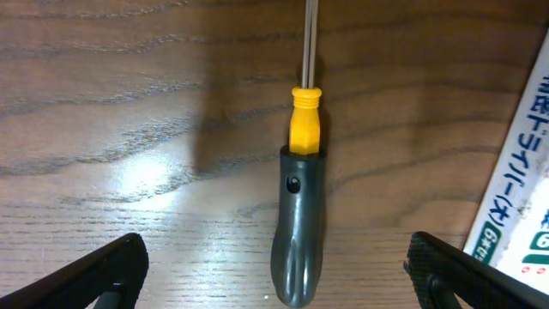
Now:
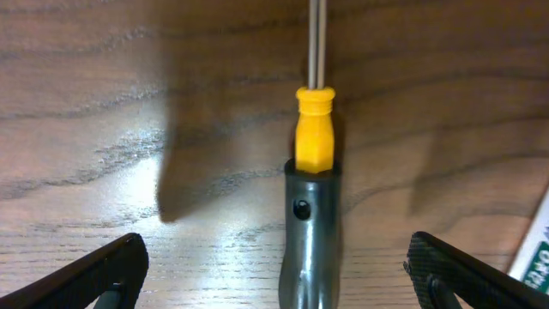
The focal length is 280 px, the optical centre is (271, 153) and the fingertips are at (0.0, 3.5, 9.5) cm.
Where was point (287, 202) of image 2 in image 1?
[281, 180]
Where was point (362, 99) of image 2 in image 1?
[344, 100]
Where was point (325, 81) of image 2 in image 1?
[315, 83]
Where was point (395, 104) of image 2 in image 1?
[370, 104]
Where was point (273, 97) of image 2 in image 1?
[273, 94]
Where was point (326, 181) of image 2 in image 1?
[313, 161]
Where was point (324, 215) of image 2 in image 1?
[311, 189]
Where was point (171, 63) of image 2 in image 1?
[193, 64]
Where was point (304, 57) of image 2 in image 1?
[299, 64]
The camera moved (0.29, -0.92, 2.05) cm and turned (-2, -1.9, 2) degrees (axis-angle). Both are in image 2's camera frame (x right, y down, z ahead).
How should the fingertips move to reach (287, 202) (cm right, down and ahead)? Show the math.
Match in image 1: (281, 180)
Lens distortion: small
With the camera's turn undone = (281, 180) rotated by (2, 1.9, -2) degrees = (291, 170)
Shift in y = 170 - 202 = -32 px
Pixels from centre = 170 - 153 = 17 px
Depth = (focal length * move down - pixels from centre * move ahead) / shift = (280 * (-0.92) - 17 * 2.05) / (-32) = (-257.6 - 34.85) / (-32) = -292.45 / (-32) = 9.1 cm
Right of the camera = (x - centre x) * depth / focal length = (287 - 271) * 9.1 / 280 = 0.5 cm
Down from the camera = (y - centre y) * depth / focal length = (202 - 153) * 9.1 / 280 = 1.6 cm
Offset = (right, down, depth) - fingertips = (0.5, 1.6, 9.1) - (0.0, 3.5, 9.5) = (0.5, -1.9, -0.4) cm
Between the fingers? no
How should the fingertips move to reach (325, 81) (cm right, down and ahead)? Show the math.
Match in image 1: (315, 83)
Lens distortion: small
With the camera's turn undone = (315, 83) rotated by (2, 1.9, -2) degrees = (322, 70)
Shift in y = 70 - 81 = -11 px
Pixels from centre = 70 - 153 = -83 px
Depth = (focal length * move down - pixels from centre * move ahead) / shift = (280 * (-0.92) - (-83) * 2.05) / (-11) = (-257.6 - (-170.15)) / (-11) = -87.45 / (-11) = 8.0 cm
Right of the camera = (x - centre x) * depth / focal length = (325 - 271) * 8.0 / 280 = 1.5 cm
Down from the camera = (y - centre y) * depth / focal length = (81 - 153) * 8.0 / 280 = -2.1 cm
Offset = (right, down, depth) - fingertips = (1.5, -2.1, 8.0) - (0.0, 3.5, 9.5) = (1.5, -5.6, -1.5) cm
Between the fingers? no
